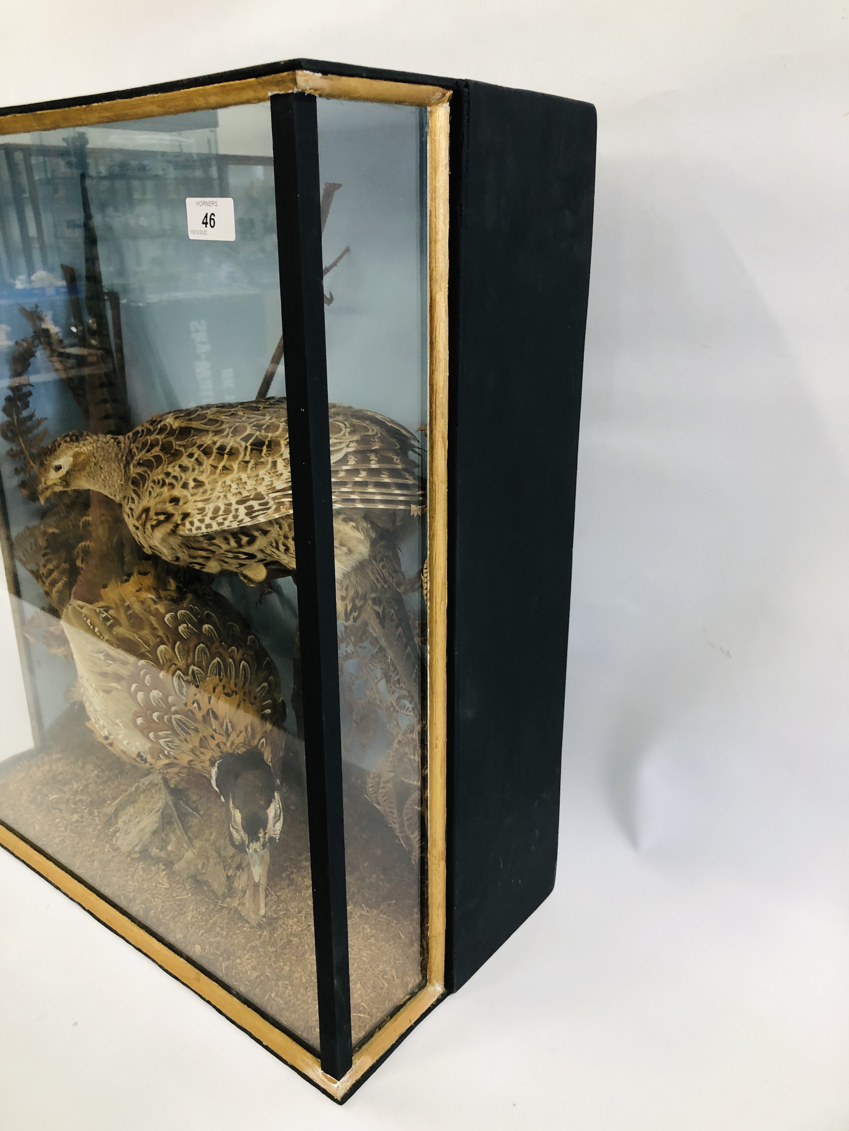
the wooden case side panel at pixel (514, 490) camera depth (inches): 45.8
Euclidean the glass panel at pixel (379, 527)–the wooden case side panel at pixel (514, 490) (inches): 5.9
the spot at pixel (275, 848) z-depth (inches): 46.1
